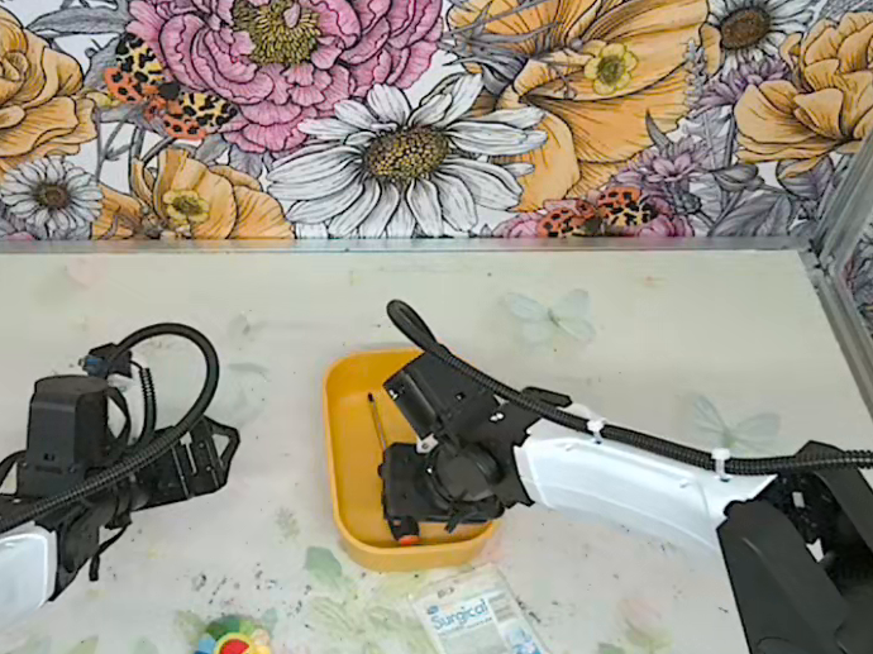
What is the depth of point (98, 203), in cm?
123.8
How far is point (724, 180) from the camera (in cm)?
121.5
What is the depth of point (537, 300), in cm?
119.1
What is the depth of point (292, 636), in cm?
90.9
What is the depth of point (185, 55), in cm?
106.6
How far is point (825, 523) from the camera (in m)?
0.567
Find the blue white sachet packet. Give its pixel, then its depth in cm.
(483, 643), 90.5 cm
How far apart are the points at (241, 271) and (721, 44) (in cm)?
62.1
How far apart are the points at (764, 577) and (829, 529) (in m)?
0.089
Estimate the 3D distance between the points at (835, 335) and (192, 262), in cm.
80.2
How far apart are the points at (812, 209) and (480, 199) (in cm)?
43.7
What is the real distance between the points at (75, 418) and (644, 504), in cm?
40.4
